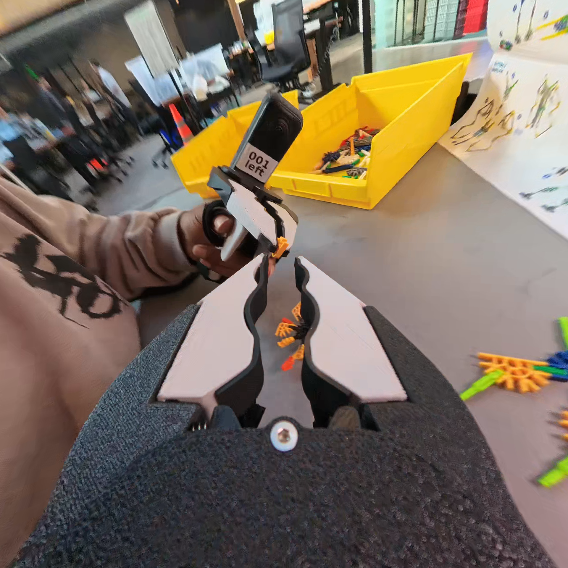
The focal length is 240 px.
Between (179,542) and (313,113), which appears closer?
(179,542)

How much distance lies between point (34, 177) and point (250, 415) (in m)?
3.81

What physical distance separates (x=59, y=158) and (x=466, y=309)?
5216mm

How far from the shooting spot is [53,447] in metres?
0.19

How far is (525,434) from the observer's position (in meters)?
0.15

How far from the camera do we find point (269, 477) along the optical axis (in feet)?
0.15

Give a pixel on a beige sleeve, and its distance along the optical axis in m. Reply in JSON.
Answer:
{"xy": [107, 233], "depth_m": 0.332}

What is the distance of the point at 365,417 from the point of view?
0.06 metres

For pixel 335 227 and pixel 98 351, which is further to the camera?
pixel 335 227

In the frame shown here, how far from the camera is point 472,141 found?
15.20 inches

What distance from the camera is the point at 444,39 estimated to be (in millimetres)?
3698

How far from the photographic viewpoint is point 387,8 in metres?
4.16

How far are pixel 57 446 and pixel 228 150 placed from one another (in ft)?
2.27

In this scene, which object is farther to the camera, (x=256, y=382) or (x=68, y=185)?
(x=68, y=185)

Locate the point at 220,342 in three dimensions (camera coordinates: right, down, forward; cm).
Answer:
(-2.1, 2.0, 8.0)

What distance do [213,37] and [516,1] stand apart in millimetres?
6814

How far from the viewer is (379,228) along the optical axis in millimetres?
322

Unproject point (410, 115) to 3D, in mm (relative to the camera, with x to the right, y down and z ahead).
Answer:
(163, -217, 307)

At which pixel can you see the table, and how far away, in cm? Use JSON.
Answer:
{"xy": [430, 261], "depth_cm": 26.2}
